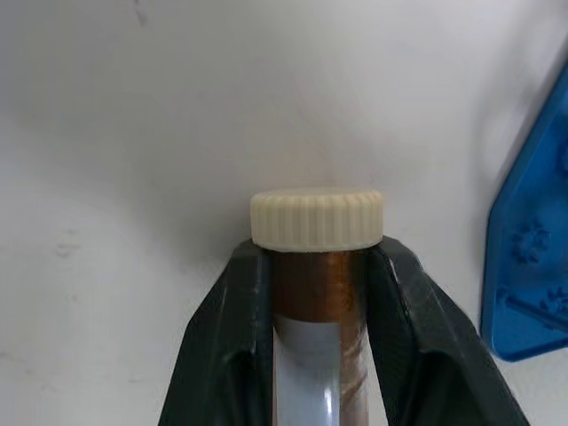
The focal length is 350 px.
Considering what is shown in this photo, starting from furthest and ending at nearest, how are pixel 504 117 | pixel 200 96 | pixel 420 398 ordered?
1. pixel 504 117
2. pixel 200 96
3. pixel 420 398

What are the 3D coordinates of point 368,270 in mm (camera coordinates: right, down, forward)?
(20, 13, 82)

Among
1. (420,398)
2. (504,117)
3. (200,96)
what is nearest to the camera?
(420,398)

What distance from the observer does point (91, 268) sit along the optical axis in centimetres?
9.3

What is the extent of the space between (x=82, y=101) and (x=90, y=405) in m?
0.09

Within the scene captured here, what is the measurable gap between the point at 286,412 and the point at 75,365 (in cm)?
6.0

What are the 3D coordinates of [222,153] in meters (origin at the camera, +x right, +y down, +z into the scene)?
(-0.017, -0.016, 0.094)

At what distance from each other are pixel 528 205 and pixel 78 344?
0.15m

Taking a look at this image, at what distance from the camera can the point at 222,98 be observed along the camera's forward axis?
0.09 m

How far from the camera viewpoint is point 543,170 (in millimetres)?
124

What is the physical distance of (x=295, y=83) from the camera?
0.310 ft

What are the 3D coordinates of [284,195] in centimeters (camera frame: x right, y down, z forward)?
(0.0, -0.4, 7.9)

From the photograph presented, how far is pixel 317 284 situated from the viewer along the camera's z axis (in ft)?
0.26

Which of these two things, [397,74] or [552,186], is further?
[552,186]

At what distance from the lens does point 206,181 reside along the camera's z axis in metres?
0.10

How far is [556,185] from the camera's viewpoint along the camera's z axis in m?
0.13

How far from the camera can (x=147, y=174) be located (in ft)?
0.30

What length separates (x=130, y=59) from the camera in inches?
3.30

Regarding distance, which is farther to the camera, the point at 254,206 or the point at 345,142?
the point at 345,142

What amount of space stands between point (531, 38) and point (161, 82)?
0.393 ft

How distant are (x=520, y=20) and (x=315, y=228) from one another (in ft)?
0.34

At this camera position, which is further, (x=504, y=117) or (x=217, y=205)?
(x=504, y=117)
